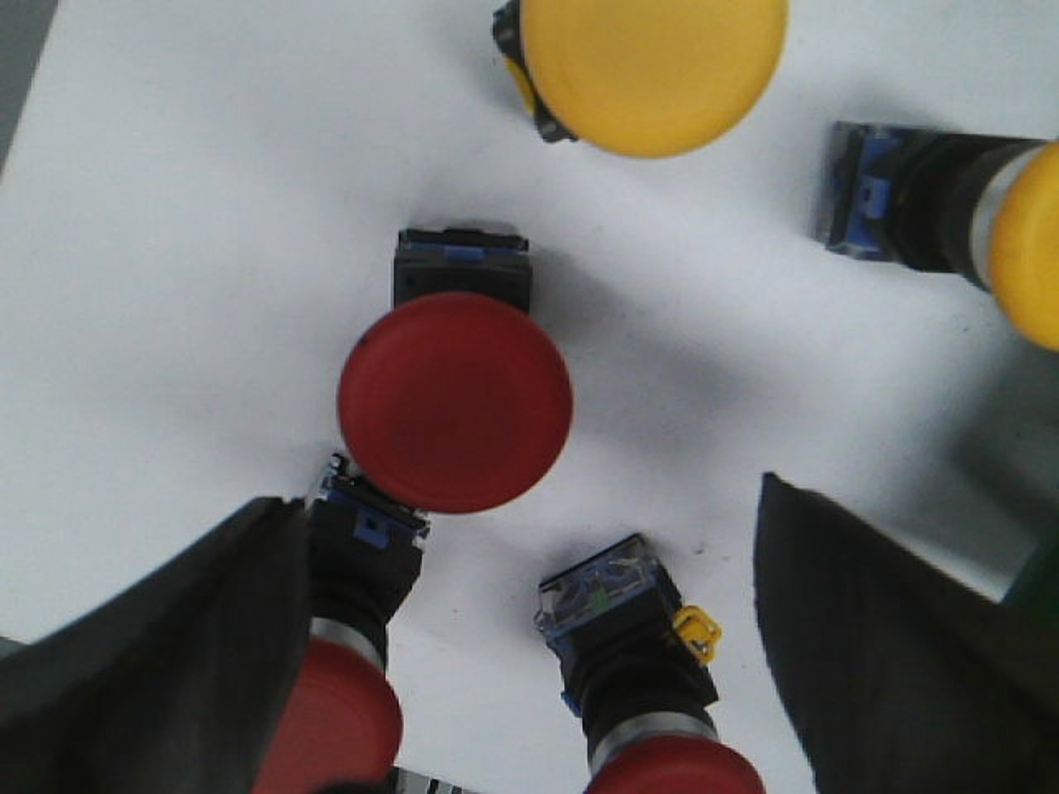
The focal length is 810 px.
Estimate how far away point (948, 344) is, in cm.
21.7
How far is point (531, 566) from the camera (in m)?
0.231
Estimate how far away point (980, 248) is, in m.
0.141
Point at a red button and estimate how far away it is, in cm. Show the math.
Position in the image: (454, 392)
Endpoints: (338, 402), (571, 402)
Apparent span = 571 - 338 = 233 px
Real span ≈ 3.8 cm
Depth = focal length * real span / apparent span = 810 * 3.8 / 233 = 13.2 cm
